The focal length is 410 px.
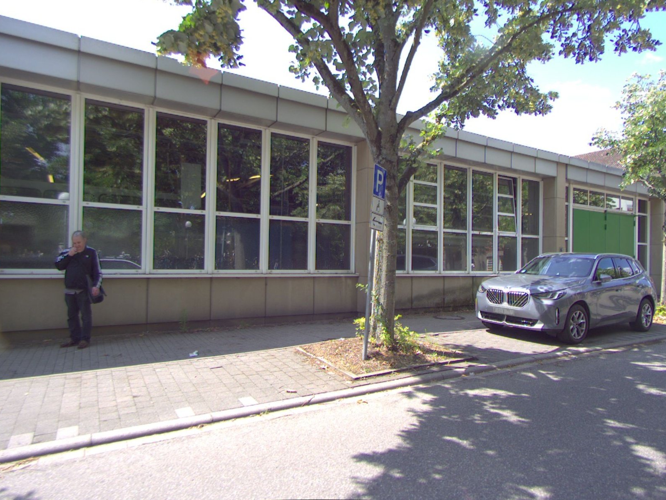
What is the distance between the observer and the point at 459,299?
11.9 metres

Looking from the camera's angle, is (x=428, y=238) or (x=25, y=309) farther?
(x=428, y=238)

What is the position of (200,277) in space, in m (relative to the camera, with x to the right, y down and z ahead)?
(-2.63, 0.53, 8.07)

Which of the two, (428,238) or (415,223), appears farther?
(428,238)

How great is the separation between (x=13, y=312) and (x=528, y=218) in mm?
14595

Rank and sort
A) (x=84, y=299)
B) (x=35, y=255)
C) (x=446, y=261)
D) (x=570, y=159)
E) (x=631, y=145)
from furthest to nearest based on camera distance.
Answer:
1. (x=570, y=159)
2. (x=446, y=261)
3. (x=631, y=145)
4. (x=35, y=255)
5. (x=84, y=299)

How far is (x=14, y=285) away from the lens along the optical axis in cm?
650

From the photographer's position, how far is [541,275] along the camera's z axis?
8.35 metres

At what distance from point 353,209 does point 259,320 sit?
345 centimetres

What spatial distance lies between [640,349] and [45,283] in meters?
10.2

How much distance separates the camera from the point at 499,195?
13518 millimetres

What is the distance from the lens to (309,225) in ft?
31.0

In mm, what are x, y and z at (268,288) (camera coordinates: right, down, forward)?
(-1397, 801, 8796)

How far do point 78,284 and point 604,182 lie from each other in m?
17.1

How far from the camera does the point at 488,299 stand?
8.23 meters

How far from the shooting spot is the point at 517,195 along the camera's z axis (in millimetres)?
13499

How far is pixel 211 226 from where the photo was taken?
8.29 metres

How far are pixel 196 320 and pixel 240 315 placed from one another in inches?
34.6

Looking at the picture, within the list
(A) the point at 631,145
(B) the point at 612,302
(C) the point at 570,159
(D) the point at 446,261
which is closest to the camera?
(B) the point at 612,302

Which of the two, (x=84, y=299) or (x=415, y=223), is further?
(x=415, y=223)

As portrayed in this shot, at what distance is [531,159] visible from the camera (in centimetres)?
1314

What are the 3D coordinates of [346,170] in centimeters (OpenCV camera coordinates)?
(36, -199, 1066)

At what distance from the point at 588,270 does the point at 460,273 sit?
386 cm
